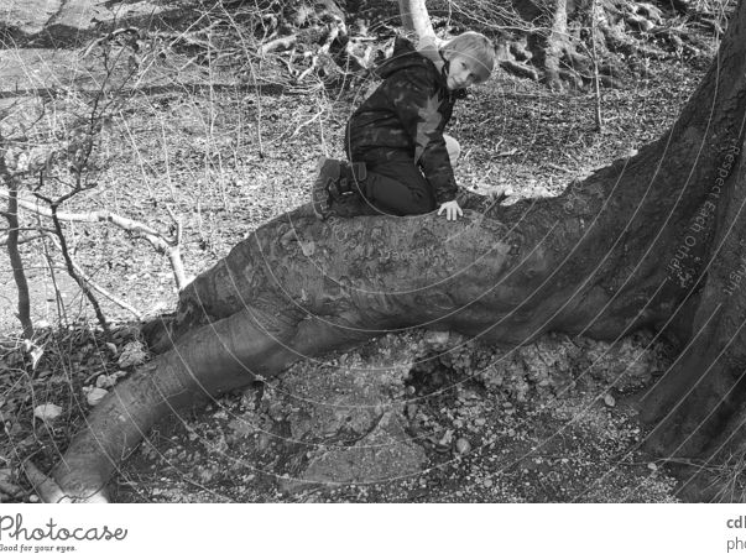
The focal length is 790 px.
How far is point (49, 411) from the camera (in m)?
3.42
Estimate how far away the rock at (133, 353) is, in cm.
367.2
